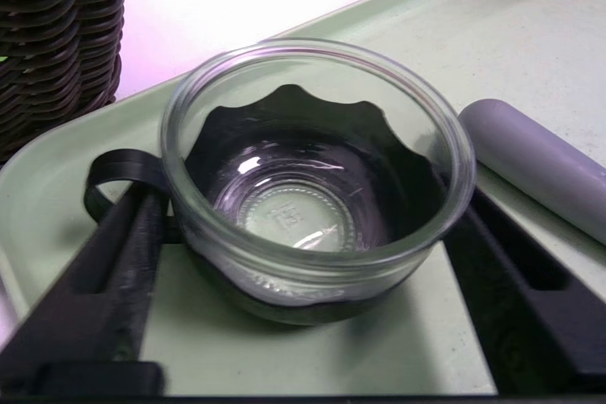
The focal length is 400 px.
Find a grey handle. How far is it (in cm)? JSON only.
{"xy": [553, 183], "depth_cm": 13.7}
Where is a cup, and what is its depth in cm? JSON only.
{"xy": [314, 170], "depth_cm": 13.4}
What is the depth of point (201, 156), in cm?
12.3
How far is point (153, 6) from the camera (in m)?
0.225
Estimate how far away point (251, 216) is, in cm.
12.9
